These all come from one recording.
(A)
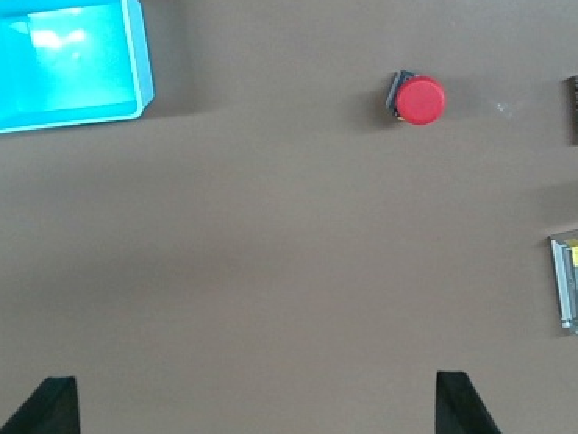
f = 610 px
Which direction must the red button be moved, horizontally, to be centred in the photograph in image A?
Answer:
left
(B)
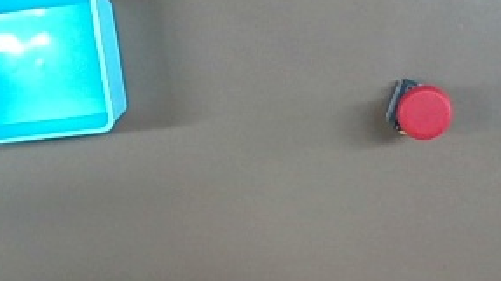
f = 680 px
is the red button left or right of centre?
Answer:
right
